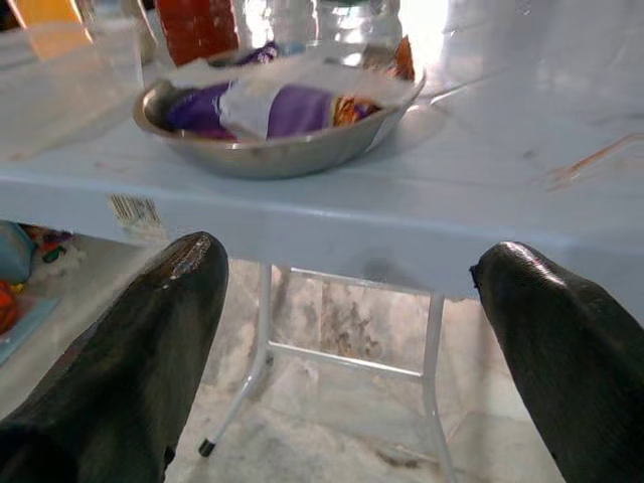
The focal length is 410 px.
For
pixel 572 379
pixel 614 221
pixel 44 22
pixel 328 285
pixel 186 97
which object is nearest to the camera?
pixel 572 379

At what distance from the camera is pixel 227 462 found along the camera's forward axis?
818 mm

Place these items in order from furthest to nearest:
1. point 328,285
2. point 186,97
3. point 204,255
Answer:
point 328,285
point 186,97
point 204,255

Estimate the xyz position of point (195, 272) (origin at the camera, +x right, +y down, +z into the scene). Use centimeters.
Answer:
(-2.5, 0.7, 8.1)

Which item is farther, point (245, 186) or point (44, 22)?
point (44, 22)

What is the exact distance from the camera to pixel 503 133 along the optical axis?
241 mm

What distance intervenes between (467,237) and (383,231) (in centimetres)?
3.7

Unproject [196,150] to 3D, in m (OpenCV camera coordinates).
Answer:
(-0.063, -0.044, 0.203)

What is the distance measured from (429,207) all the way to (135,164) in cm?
17.6

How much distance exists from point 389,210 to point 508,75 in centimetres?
19.3

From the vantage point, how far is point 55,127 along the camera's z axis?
288mm

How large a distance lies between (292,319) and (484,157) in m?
0.887

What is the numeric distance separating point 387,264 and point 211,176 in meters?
0.109

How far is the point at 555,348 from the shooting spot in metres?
0.070

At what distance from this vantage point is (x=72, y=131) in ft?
0.935

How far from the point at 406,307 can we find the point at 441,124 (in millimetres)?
839

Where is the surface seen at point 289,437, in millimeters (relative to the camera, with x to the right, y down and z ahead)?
(-68, 411, 839)

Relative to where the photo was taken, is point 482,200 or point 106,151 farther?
point 106,151

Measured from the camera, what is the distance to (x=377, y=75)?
0.230 metres

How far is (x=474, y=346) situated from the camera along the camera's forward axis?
3.118 ft

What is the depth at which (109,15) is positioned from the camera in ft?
1.170

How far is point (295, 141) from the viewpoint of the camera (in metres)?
0.191

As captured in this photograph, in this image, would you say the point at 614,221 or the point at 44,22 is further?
the point at 44,22
